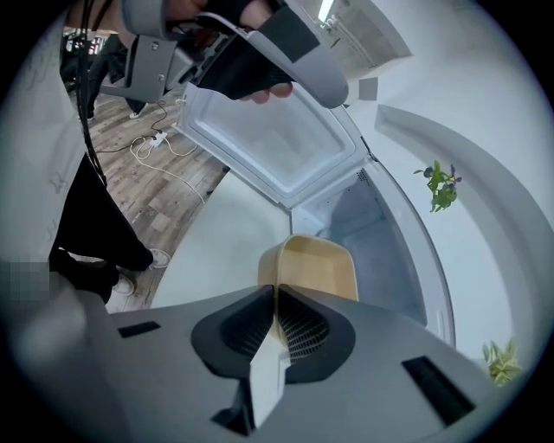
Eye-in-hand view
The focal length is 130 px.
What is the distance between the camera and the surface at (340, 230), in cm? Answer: 44.4 cm
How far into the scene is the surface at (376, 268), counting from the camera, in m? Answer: 0.343 m
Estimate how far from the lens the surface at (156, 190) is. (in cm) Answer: 77.2 cm
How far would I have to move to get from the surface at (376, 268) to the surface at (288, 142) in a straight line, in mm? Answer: 447 mm
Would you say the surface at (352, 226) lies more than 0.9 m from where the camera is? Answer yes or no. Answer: No
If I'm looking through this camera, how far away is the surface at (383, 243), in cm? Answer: 35.4 cm
